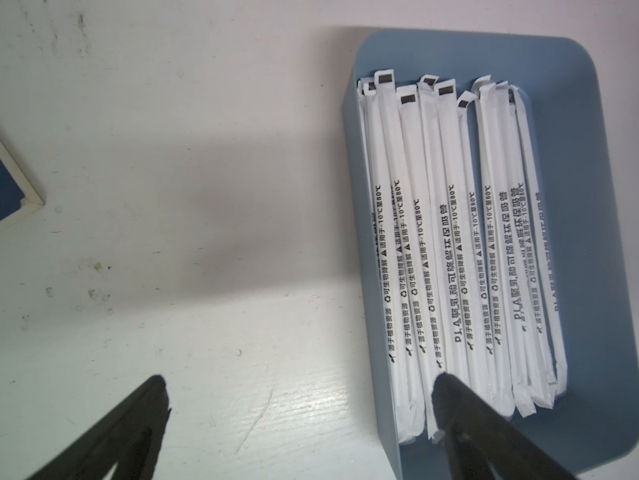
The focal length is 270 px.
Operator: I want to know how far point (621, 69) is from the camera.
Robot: 10.5 inches
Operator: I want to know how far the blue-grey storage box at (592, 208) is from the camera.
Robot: 8.3 inches
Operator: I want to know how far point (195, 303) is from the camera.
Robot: 6.6 inches
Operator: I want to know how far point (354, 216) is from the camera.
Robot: 7.6 inches
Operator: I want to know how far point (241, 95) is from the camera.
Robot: 7.1 inches
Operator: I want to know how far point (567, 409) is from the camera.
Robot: 8.7 inches
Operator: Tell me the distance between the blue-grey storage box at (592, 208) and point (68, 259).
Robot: 14.2 inches
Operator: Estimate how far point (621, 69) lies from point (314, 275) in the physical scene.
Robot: 13.8 inches
